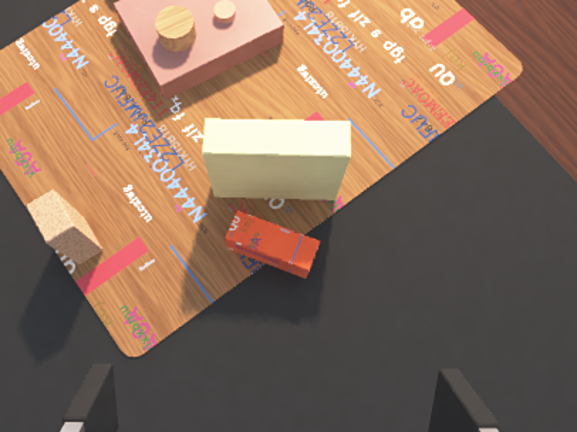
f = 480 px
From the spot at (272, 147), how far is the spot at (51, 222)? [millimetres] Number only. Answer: 156
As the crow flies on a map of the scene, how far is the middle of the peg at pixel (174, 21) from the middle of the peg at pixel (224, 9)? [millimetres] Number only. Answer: 44
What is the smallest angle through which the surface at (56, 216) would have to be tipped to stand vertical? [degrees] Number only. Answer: 89
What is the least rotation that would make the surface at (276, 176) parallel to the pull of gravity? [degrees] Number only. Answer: 0
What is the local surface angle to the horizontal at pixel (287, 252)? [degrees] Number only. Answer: 1
